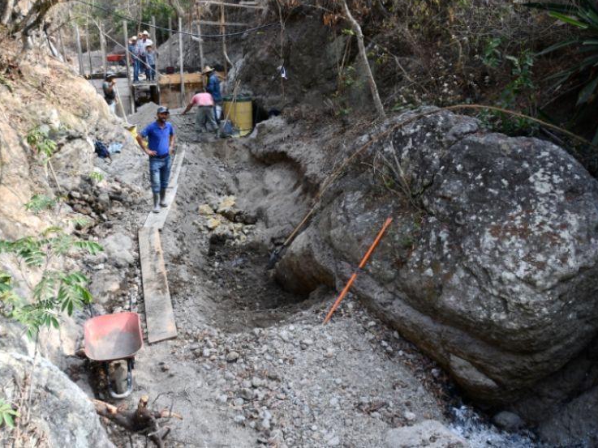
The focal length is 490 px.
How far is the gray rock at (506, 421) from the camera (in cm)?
473.0
